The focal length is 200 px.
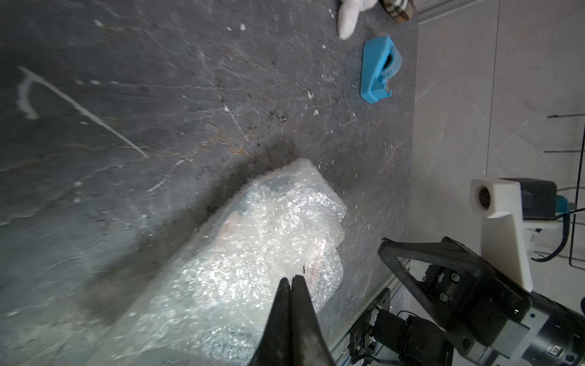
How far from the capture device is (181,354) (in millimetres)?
155

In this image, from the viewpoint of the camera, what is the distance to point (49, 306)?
119 mm

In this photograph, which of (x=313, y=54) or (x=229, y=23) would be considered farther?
(x=313, y=54)

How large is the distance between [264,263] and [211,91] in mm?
150

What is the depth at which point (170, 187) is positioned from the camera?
16.1cm

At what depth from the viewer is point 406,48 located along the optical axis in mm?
557

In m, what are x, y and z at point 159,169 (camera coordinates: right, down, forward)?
(-0.100, -0.006, 0.155)

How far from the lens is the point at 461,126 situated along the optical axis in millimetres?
636

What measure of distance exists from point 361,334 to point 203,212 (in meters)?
0.433

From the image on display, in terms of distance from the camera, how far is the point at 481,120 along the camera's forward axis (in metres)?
0.605

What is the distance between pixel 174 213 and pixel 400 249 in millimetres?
201

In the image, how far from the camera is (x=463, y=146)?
634 mm

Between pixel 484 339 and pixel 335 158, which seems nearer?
pixel 484 339

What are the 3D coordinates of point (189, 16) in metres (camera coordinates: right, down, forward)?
(-0.083, -0.122, 0.165)

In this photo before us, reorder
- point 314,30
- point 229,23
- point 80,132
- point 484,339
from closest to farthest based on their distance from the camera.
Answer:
point 80,132 → point 484,339 → point 229,23 → point 314,30

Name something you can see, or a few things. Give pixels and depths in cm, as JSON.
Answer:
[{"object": "bubble wrap", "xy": [253, 253], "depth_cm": 17.7}]

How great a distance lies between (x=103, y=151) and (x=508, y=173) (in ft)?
2.810

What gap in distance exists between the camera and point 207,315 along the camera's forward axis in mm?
159
